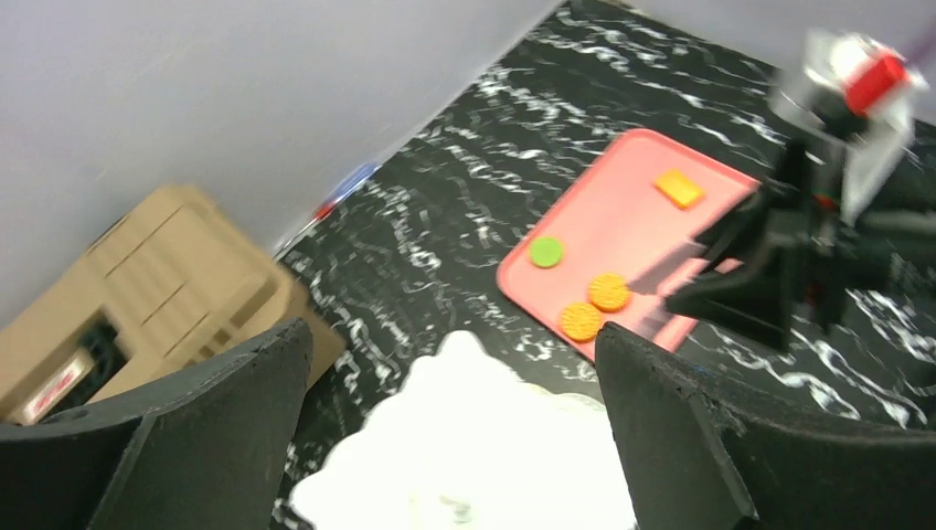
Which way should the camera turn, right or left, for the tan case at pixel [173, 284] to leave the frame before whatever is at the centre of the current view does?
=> right
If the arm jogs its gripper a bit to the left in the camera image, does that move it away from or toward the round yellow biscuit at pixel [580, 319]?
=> away from
